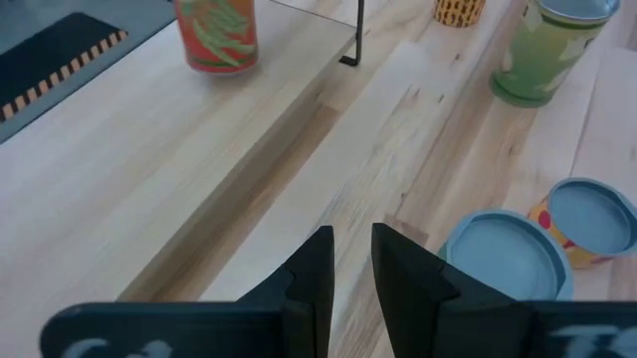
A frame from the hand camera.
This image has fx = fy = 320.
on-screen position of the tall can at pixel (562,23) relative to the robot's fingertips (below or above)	above
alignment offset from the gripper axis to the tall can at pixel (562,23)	0.192 meters to the right; 0.090 meters up
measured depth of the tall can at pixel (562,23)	0.268 meters
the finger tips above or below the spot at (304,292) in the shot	above
